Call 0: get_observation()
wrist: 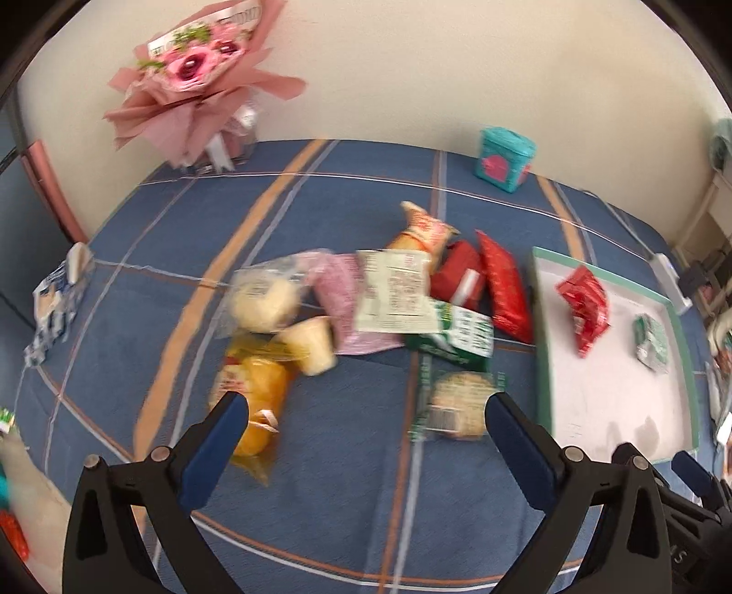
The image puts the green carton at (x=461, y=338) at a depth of 211 mm.
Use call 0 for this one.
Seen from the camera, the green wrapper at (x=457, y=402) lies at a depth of 190 mm.
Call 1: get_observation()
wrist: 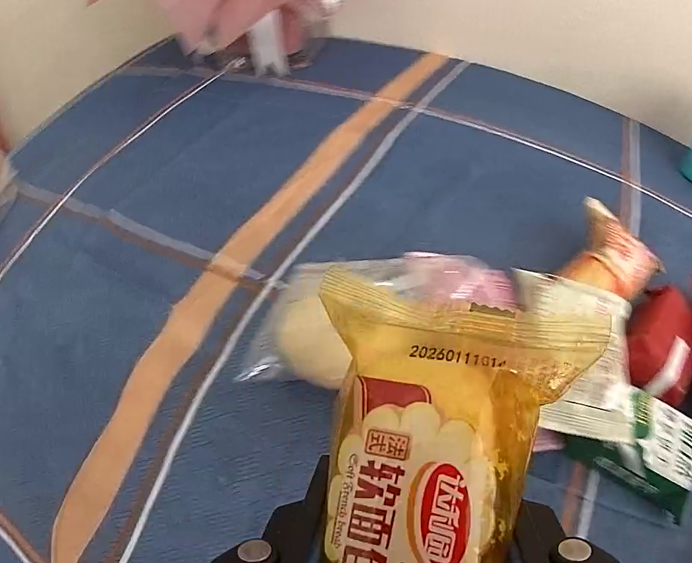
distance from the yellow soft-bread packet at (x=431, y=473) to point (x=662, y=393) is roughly 187 mm
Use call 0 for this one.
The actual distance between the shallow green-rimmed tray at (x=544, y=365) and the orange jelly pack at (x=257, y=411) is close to 229 mm.
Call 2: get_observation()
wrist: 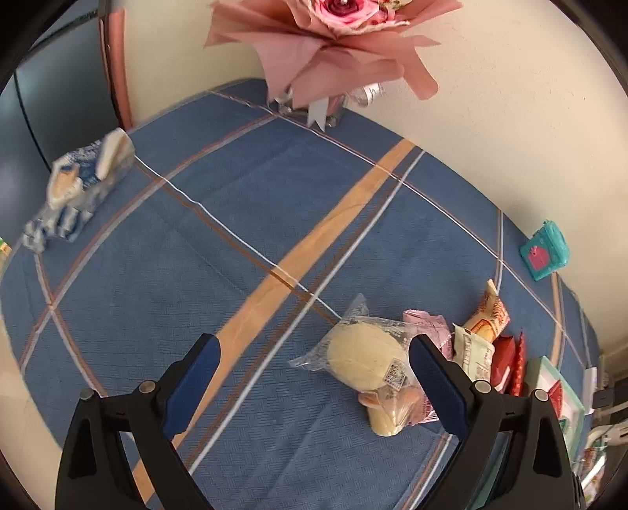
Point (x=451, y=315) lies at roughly 235 mm from the camera.
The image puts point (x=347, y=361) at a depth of 149 mm.
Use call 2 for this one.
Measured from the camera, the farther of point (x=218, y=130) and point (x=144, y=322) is point (x=218, y=130).
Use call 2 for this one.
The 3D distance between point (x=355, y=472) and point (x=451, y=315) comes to 191 mm.
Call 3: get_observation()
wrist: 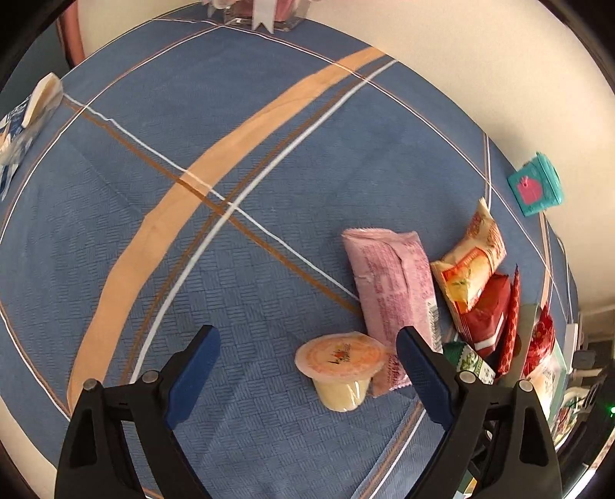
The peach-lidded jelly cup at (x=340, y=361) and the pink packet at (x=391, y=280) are 51 mm apart.
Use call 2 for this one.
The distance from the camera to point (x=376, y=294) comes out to 230 mm.
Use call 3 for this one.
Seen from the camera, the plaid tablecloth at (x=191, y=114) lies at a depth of 148 mm.
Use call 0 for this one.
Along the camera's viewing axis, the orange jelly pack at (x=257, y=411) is 169 mm out.
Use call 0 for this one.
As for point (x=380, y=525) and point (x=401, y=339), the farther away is point (x=401, y=339).
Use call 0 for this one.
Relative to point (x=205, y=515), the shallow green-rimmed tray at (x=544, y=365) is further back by 51 mm.
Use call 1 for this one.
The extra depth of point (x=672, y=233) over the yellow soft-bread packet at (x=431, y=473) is 208 mm.
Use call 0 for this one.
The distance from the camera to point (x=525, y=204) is 357 mm.
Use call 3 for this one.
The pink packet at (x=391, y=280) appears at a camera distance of 122 mm.
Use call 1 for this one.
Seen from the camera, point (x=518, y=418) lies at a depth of 82 mm.
